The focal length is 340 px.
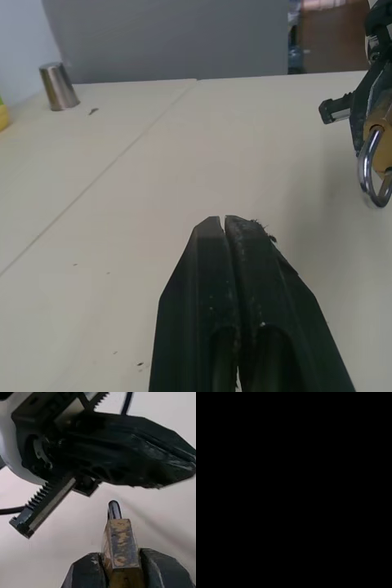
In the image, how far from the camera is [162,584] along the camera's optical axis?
0.074 metres

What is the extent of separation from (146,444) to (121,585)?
7.8 centimetres

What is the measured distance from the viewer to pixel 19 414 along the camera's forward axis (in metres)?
0.176

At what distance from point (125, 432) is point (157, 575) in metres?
0.093

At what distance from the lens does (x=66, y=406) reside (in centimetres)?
17.6

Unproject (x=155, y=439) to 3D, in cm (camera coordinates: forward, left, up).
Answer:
(14.5, -2.4, 2.1)

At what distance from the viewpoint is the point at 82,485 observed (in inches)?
7.57

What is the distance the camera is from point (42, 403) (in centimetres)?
17.2

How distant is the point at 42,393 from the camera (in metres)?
0.178

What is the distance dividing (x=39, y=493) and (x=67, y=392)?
53mm

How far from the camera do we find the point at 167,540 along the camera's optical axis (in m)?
0.279

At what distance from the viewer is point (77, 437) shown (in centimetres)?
17.3

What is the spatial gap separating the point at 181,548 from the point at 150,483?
0.450 ft

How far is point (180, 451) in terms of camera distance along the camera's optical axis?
0.134 meters

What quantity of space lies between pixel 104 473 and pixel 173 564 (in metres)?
0.088

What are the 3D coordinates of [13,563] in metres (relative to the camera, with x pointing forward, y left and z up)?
(0.345, 0.088, -0.076)

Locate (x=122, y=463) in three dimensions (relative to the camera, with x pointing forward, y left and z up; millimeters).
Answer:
(149, -10, 11)
